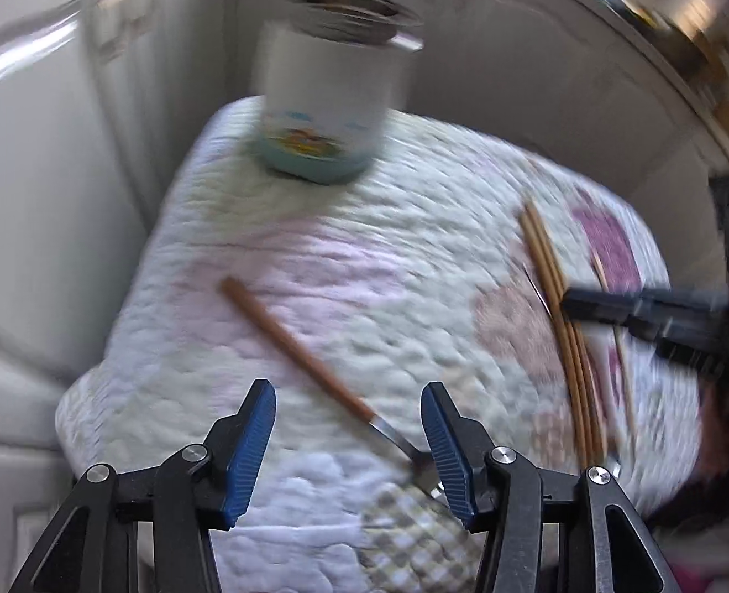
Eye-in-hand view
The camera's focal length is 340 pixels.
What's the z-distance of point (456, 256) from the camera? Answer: 23.9 centimetres
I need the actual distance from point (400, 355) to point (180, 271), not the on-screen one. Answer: 13.9 centimetres
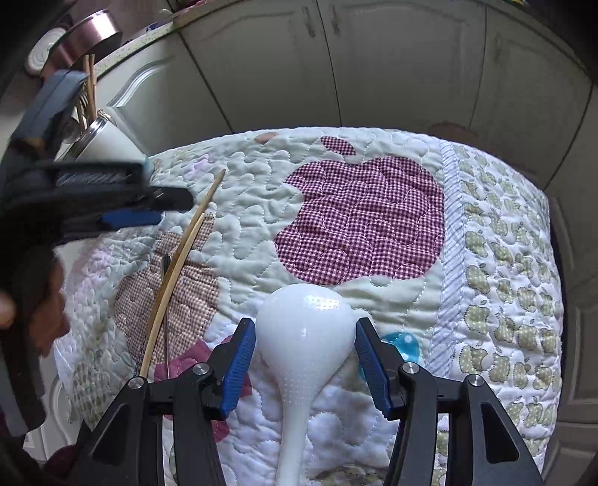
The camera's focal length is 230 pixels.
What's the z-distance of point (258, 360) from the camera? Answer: 12.8 centimetres
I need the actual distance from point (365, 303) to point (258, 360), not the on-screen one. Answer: 7.2 centimetres
